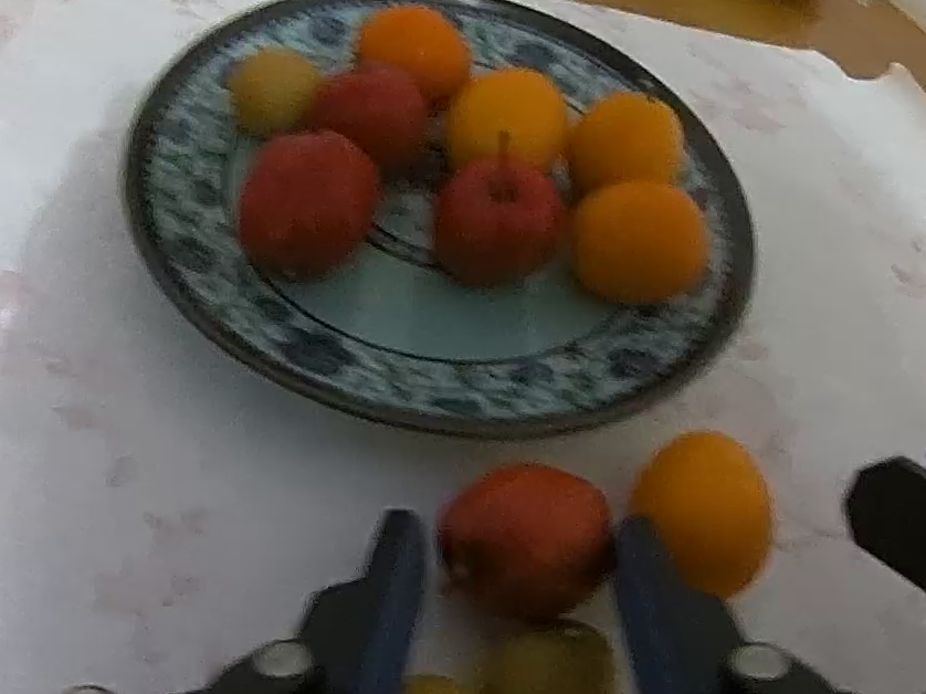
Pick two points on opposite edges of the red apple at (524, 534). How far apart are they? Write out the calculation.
True size ≈ 2.8 cm
Edge pixels: (508, 617), (539, 464)
Apparent size = sqrt((539 - 508)^2 + (617 - 464)^2) = 156 px
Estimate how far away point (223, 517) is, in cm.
12.4
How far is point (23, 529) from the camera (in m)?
0.109
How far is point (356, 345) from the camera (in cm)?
14.7
